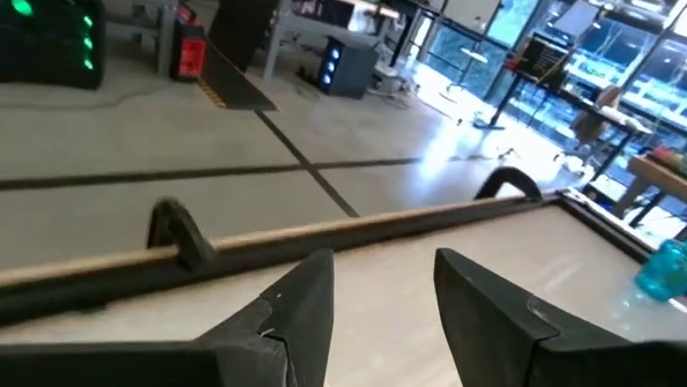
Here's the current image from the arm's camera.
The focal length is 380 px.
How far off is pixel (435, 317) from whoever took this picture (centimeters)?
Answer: It's 35.2 centimeters away.
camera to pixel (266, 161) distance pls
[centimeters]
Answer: About 217.6 centimeters from the camera.
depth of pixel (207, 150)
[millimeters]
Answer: 2051 millimeters or so.
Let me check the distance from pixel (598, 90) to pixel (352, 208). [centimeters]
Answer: roughly 371.9 centimeters
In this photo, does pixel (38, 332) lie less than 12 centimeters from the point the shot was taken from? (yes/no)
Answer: No.
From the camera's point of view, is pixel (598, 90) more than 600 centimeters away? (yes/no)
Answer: No.
